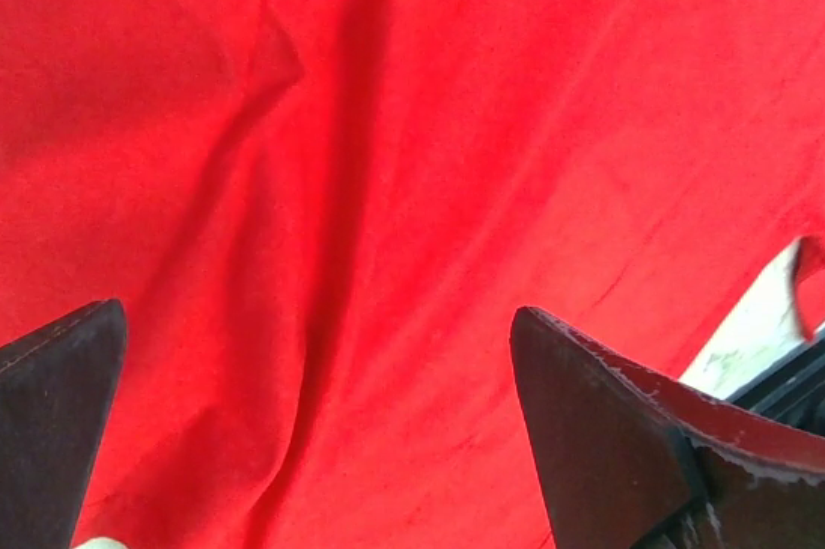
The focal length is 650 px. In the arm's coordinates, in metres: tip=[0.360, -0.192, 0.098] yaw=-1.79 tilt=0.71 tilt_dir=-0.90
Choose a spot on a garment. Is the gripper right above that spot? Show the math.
Garment: at (337, 100)
Going straight down, the gripper lands at: (208, 213)
Gap right in the image: about 0.047 m
Gap up in the image: about 0.035 m
Image right, in the arm's axes = (cos(yaw), sin(yaw)) = (cos(-1.79), sin(-1.79)) = (-0.217, -0.976)
Image up, in the arm's axes = (-sin(yaw), cos(yaw)) = (0.976, -0.217)
Move = gap right * image right + gap up * image up = 0.047 * (-0.217, -0.976) + 0.035 * (0.976, -0.217) = (0.024, -0.053) m
New position = tip + move = (0.360, -0.192) + (0.024, -0.053) = (0.384, -0.245) m
Distance to move = sqrt(0.024^2 + (-0.053)^2) = 0.058 m
Lined up (within 0.02 m)? 0.058 >= 0.02, so no
